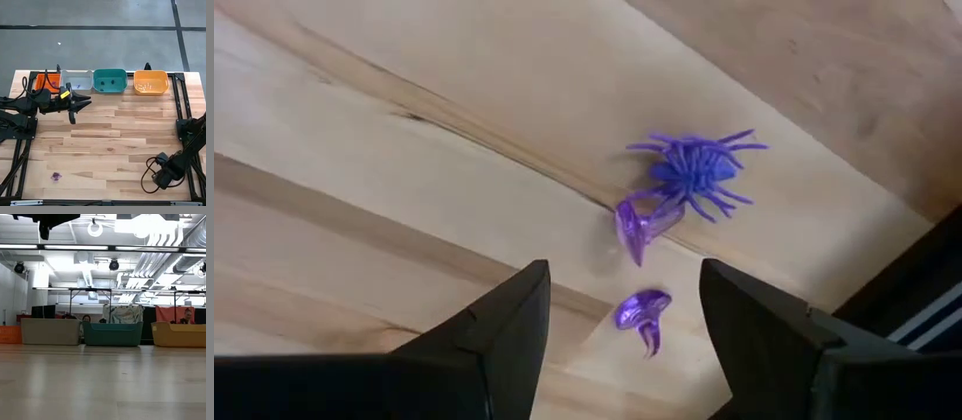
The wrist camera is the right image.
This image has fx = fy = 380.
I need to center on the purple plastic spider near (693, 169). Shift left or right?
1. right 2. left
1
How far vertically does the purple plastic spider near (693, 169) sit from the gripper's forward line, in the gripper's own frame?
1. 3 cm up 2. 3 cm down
1
